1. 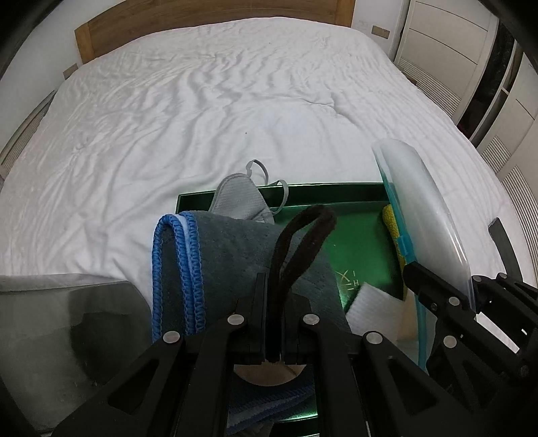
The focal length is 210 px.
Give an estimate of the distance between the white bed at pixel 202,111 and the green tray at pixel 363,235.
11.5 inches.
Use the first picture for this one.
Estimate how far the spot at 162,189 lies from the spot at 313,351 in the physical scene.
8.4 inches.
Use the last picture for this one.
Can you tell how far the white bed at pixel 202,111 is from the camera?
11.0 inches.
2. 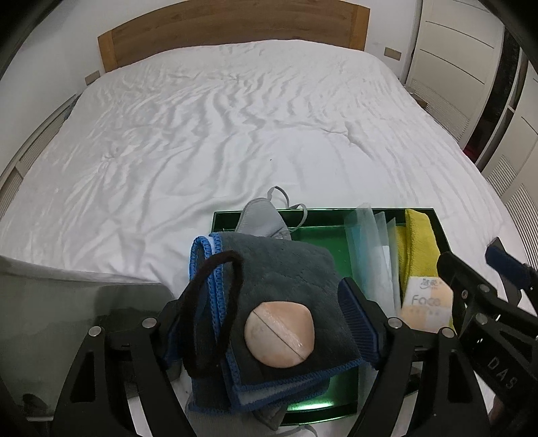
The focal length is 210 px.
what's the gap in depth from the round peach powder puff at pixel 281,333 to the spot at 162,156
7.3 inches.
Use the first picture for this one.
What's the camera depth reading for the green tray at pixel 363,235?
7.3 inches.
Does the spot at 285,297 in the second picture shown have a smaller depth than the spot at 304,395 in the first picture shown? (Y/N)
N.
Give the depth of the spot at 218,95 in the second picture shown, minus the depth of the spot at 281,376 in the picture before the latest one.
14.3 inches.
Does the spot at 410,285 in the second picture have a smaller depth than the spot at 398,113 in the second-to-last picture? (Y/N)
Y.
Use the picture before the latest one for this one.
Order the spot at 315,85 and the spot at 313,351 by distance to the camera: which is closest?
The spot at 313,351.
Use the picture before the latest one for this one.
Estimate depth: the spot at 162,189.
8.1 inches.
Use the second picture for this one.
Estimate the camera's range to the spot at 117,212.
9.5 inches.
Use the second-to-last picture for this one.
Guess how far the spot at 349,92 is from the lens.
12.9 inches.
